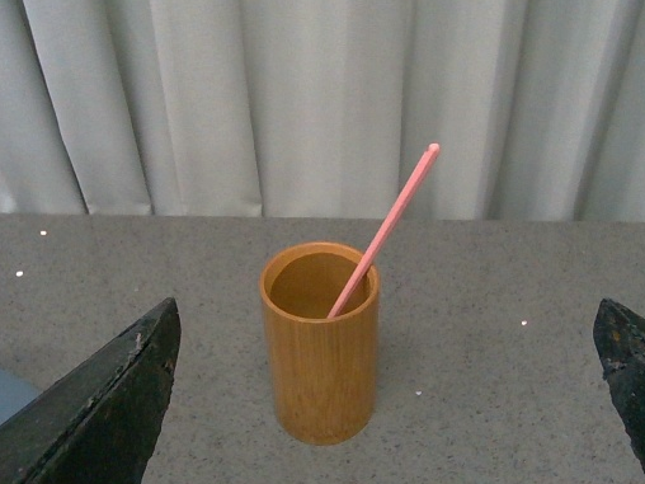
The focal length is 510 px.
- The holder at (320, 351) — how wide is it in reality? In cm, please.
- I'd estimate 7.6 cm.
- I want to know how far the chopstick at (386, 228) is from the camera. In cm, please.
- About 34.0 cm from the camera.
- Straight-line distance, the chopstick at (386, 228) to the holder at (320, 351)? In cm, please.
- The distance is about 9.1 cm.
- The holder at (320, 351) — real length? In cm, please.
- Best guess, 14.9 cm.
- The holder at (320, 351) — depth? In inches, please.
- 12.8 in from the camera.
